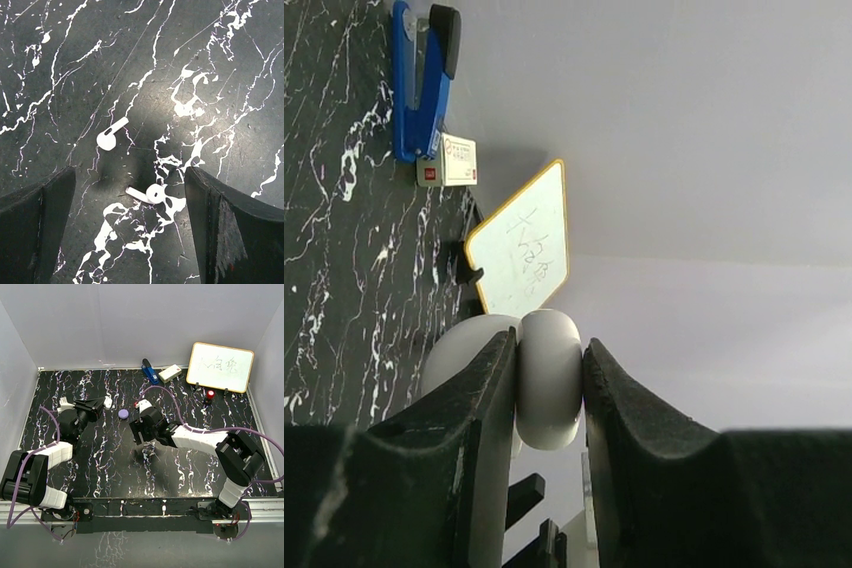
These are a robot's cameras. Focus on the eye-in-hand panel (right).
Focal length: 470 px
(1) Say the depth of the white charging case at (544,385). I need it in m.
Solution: About 0.130 metres.
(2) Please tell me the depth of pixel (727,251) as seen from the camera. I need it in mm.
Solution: Its depth is about 906 millimetres.
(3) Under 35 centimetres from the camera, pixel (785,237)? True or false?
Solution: false
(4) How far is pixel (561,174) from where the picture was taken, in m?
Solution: Looks like 0.707 metres.
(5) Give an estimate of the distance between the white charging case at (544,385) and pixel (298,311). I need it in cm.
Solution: Roughly 24.9 centimetres in a straight line.
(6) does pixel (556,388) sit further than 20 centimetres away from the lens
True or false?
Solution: false
